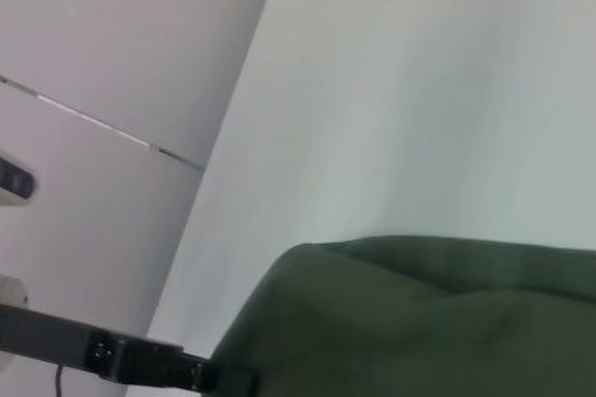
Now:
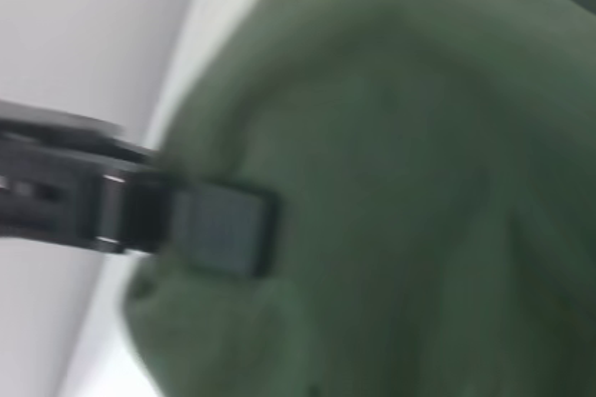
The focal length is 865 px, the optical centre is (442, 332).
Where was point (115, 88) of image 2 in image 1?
[121, 278]
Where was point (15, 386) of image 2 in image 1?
out of view
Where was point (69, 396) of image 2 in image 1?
out of view
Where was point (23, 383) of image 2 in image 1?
out of view
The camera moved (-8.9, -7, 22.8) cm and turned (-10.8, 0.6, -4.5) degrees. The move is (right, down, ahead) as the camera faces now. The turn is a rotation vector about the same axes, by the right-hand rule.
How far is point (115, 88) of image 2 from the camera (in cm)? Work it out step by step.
Match in image 1: (121, 278)
Lens distortion: small
With the camera's turn undone = (121, 278) rotated by (10.8, -0.6, 4.5) degrees = (112, 83)
Disparity in y = 83 - 88 = -5 px, too small to triangulate
Estimated depth ≈ 65.2 cm
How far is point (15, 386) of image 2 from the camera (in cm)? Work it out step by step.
Match in image 1: out of view, so can't triangulate
Estimated depth ≈ 63.3 cm
